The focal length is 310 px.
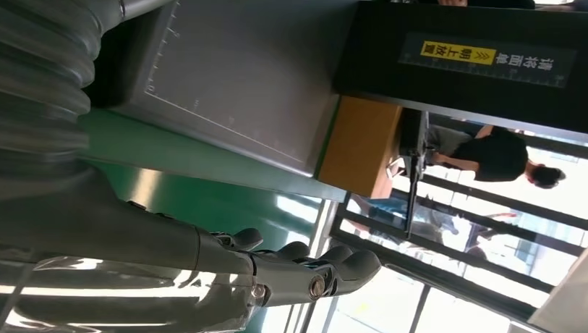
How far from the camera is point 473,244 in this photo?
97.55 inches

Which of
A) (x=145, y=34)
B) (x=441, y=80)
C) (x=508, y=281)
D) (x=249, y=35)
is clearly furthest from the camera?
(x=508, y=281)

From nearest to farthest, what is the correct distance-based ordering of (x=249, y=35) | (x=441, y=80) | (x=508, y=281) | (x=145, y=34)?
(x=145, y=34)
(x=249, y=35)
(x=441, y=80)
(x=508, y=281)

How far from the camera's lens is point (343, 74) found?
1.656 feet

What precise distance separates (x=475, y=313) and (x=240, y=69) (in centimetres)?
284.8

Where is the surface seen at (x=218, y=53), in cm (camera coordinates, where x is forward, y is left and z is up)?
(28.2, 6.7, 10.2)

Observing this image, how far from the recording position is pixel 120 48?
220 mm

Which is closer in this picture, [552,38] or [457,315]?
[552,38]

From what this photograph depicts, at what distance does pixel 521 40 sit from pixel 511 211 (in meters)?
2.539

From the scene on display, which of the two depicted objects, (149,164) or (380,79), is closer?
(149,164)

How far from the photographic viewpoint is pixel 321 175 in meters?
0.654

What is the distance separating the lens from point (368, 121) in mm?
617

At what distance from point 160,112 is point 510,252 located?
9.386ft

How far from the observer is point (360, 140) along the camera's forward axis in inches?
24.47

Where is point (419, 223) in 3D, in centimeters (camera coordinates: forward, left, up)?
(267.9, -109.4, -49.4)

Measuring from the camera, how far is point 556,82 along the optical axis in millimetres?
382

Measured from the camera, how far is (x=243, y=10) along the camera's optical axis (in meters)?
0.293

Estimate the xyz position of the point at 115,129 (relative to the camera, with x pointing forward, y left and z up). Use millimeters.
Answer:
(252, 144, 30)

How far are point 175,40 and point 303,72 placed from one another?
0.689 ft

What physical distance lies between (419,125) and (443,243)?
2309 millimetres

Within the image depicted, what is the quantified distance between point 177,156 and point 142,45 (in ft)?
0.403

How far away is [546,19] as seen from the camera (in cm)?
39.5

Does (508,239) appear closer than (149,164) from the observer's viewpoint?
No
